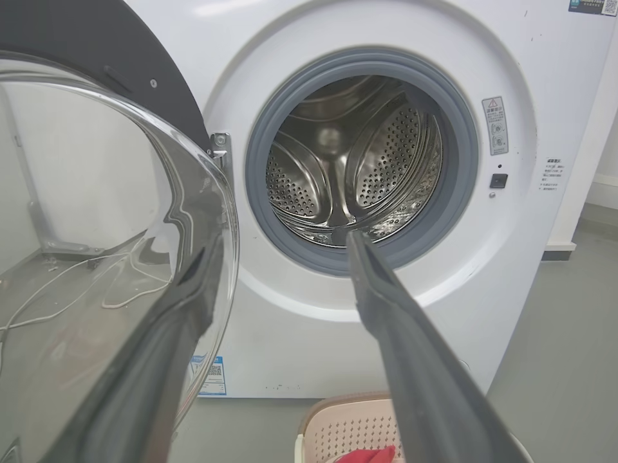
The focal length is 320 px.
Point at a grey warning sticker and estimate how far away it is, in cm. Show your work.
Location: (492, 103)
Endpoints: (491, 97), (501, 153)
Size in the image = sqrt((501 - 491)**2 + (153 - 97)**2) = 57 px
True size ~ 8.2 cm
Distance = focal length * true size / size in the image = 320 * 8.2 / 57 = 46.0 cm
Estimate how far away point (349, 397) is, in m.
0.51
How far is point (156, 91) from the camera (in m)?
0.30
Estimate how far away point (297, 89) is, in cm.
42.0
